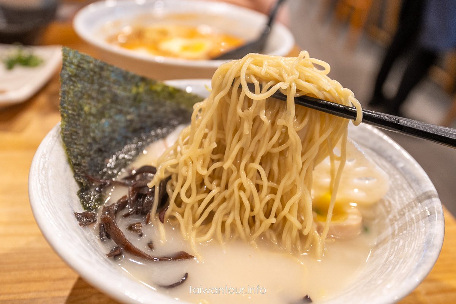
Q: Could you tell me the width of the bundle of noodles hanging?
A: Best guess: 3.2 inches.
